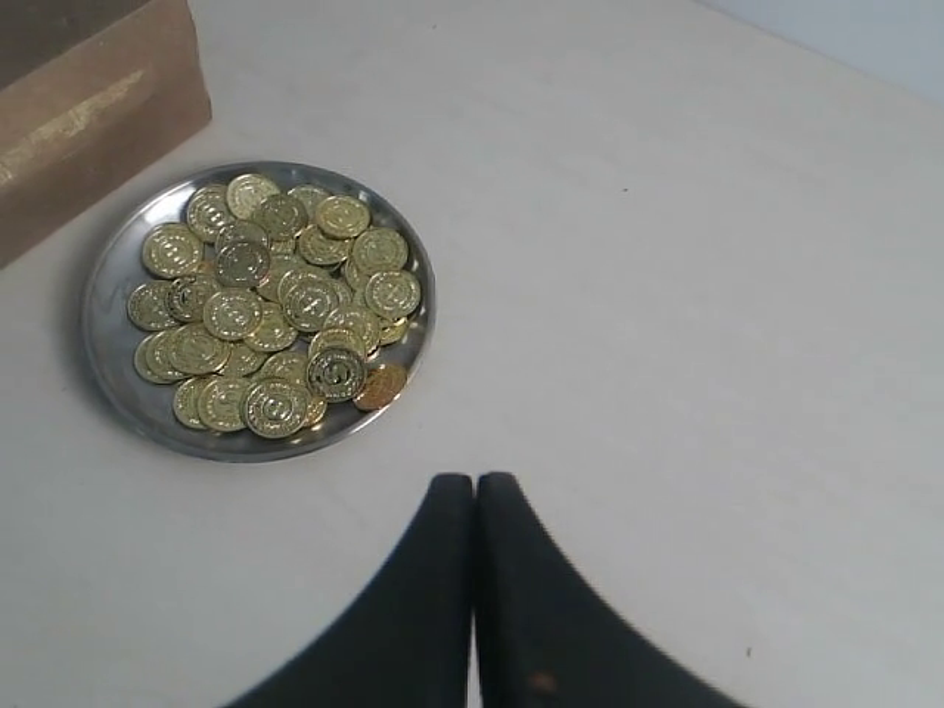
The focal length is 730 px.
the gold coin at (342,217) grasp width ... 0.034 meters
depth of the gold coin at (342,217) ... 0.463 meters
